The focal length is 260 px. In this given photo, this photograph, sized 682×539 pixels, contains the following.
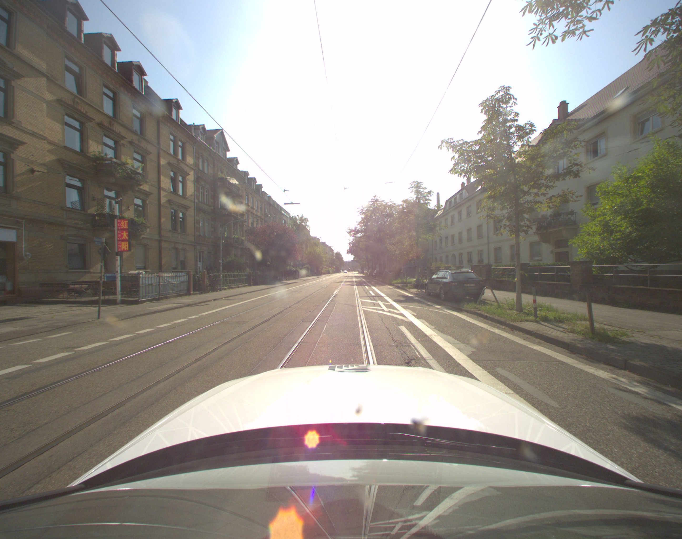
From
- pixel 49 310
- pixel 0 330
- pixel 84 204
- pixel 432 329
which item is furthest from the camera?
pixel 84 204

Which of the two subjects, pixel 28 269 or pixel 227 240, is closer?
pixel 28 269

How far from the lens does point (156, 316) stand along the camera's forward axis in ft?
31.9

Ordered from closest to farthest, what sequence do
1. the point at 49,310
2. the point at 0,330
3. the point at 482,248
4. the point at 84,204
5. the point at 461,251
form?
the point at 0,330
the point at 49,310
the point at 84,204
the point at 482,248
the point at 461,251

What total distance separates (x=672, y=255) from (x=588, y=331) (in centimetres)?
1076

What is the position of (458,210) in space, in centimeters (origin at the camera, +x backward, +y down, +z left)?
(-3663, -818, -1613)

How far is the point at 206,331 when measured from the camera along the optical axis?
6693 mm

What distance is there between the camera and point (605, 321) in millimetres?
6650

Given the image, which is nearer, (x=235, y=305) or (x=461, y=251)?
(x=235, y=305)

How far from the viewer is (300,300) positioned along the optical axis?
1382 centimetres

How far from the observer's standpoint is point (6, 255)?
12681 millimetres

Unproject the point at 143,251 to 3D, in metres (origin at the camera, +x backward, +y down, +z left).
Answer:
(-20.81, -1.32, 16.54)

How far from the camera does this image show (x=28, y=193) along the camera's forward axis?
1316 cm

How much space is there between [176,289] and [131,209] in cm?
912

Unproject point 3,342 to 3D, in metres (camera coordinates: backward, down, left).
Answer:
(-6.49, 1.88, 8.70)

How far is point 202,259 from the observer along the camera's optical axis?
28930 millimetres

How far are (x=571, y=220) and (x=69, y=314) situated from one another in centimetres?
2796

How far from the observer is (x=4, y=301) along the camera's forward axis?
12.2 metres

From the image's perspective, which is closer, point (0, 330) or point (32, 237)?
point (0, 330)

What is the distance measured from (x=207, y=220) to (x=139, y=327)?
25745 millimetres

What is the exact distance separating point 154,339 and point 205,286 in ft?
45.1

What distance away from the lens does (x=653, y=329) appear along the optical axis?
5.74 meters

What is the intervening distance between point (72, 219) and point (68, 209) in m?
0.60
